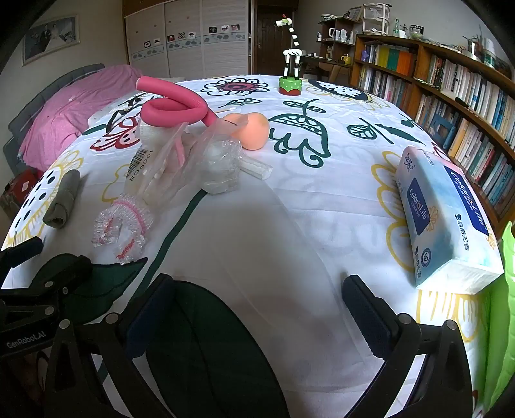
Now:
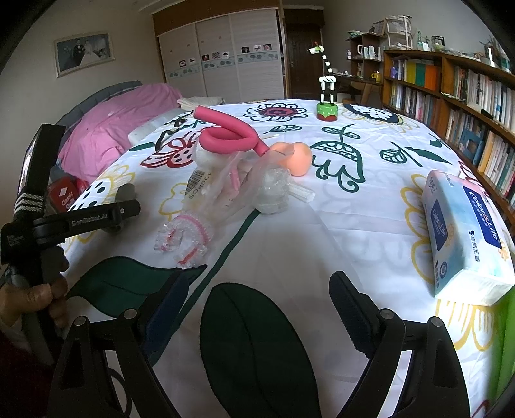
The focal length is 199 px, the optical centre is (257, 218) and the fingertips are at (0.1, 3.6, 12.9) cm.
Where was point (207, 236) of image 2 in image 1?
[145, 224]
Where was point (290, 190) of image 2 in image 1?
[242, 165]
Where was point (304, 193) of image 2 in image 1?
[259, 168]
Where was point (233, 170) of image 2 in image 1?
[178, 145]
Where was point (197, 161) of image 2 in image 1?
[141, 139]
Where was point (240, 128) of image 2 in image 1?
[187, 98]
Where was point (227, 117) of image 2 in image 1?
[171, 85]
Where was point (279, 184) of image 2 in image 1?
[227, 157]
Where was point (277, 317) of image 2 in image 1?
[230, 322]
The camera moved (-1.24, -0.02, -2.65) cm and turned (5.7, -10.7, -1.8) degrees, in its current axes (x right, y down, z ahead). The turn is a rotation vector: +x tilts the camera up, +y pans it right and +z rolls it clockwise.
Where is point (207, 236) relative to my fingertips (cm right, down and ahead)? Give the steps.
Match in image 1: (145, 224)
Lens distortion: too large to triangulate
Estimated depth: about 15.9 cm
Right of the camera = (x - centre x) * depth / focal length = (207 - 257) * 15.9 / 199 = -4.0 cm
Down from the camera = (y - centre y) * depth / focal length = (236 - 218) * 15.9 / 199 = 1.4 cm
Offset = (right, down, depth) - fingertips = (-4.0, 1.4, 15.9) - (0.1, 3.6, 12.9) = (-4.1, -2.2, 3.0) cm
Between the fingers? no
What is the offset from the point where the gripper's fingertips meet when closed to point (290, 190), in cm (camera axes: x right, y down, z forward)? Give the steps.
Match in image 1: (242, 165)
Lens distortion: small
Corrected for the turn = (242, 165) rotated by (-5.7, 10.7, 1.8) degrees = (281, 186)
Shift in x = 281 - 290 = -9 px, too small to triangulate
Estimated depth: about 19.1 cm
Right of the camera = (x - centre x) * depth / focal length = (290 - 257) * 19.1 / 199 = 3.2 cm
Down from the camera = (y - centre y) * depth / focal length = (190 - 218) * 19.1 / 199 = -2.7 cm
Offset = (right, down, depth) - fingertips = (3.2, -2.7, 19.1) - (0.1, 3.6, 12.9) = (3.1, -6.3, 6.2) cm
Between the fingers? no
